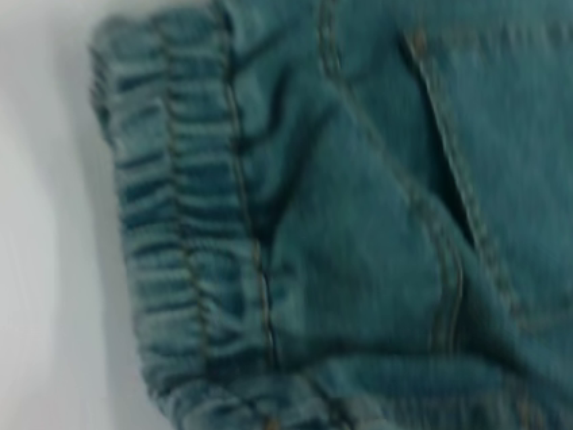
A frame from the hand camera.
Of pixel x=347, y=230 and the back pocket at pixel x=545, y=175, the more distant from the viewpoint is the back pocket at pixel x=545, y=175.
The ruffled waist at pixel x=179, y=244 appears at a camera distance of 9.6 inches.
In this image, the depth of pixel x=237, y=353 is roughly 9.6 inches.
The ruffled waist at pixel x=179, y=244 and pixel x=347, y=230 are 2.1 inches apart.
When pixel x=488, y=196 and pixel x=384, y=319 are compared by distance to the camera, the closer is pixel x=384, y=319.
The depth of pixel x=480, y=252 is 11.6 inches.
In camera coordinates, pixel x=434, y=238 has a depth of 10.6 inches.
The distance separating pixel x=488, y=196 and pixel x=384, y=319 is roughly 3.2 inches.
